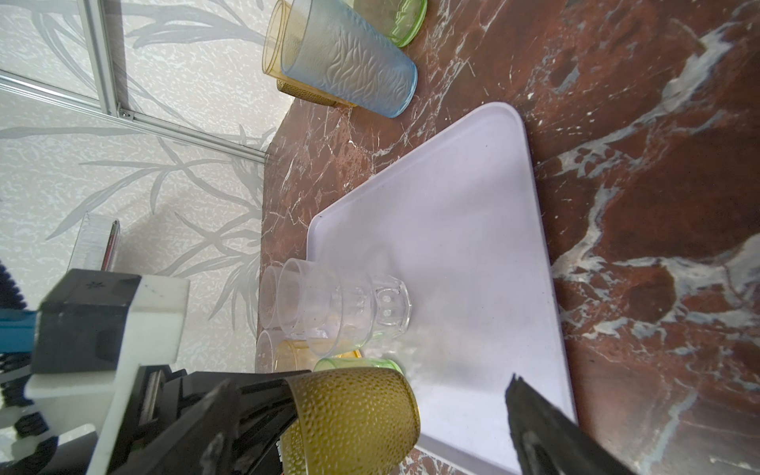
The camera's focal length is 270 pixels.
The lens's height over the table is 21.2 cm.
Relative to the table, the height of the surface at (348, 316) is 8.6 cm.
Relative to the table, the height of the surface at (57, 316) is 24.2 cm.
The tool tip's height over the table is 15.1 cm.
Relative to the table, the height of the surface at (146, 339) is 21.6 cm.
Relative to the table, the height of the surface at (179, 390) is 19.9 cm.
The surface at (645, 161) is 0.0 cm above the table.
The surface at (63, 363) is 24.0 cm above the table.
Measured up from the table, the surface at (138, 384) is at 21.7 cm.
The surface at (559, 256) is 0.0 cm above the table.
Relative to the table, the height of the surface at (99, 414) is 22.9 cm.
